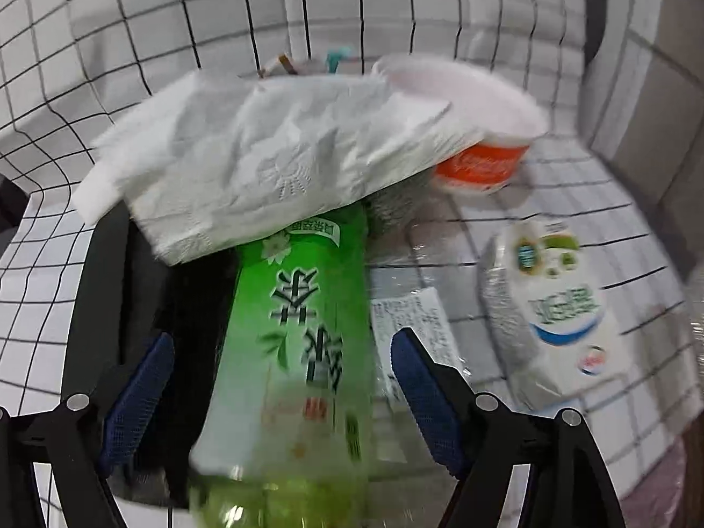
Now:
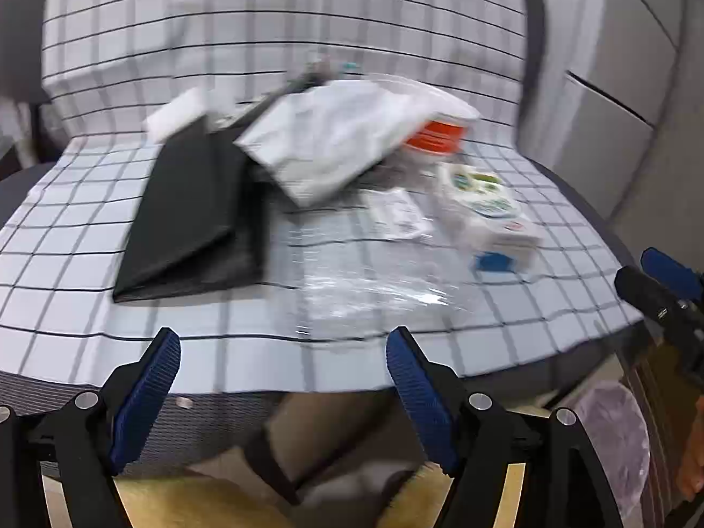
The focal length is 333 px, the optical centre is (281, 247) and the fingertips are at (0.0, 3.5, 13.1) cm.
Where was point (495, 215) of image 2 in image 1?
[570, 332]
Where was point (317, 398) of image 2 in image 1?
out of view
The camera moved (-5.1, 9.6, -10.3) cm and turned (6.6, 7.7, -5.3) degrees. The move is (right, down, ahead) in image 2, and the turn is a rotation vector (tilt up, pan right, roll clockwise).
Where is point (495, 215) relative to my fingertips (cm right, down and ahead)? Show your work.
Same point in image 1: (570, 332)
Lens distortion: too large to triangulate
Estimated depth ≈ 22.6 cm
Right of the camera ≈ 17.1 cm
Down from the camera ≈ -2.6 cm
From the fingertips = (right, down, depth) - fingertips = (17.1, -2.6, 22.6) - (0.0, 3.5, 13.1) = (17.1, -6.1, 9.5) cm
If I closed now, would that point be between the fingertips? no
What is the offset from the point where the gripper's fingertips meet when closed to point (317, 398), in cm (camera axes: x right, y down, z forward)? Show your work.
Same point in image 1: out of view, so can't triangulate
Estimated depth ≈ 15.8 cm
Right of the camera ≈ 1.8 cm
Down from the camera ≈ 7.8 cm
From the fingertips = (right, down, depth) - fingertips = (1.8, 7.8, 15.8) - (0.0, 3.5, 13.1) = (1.8, 4.3, 2.7) cm
If I closed now, would that point be between the fingertips? no
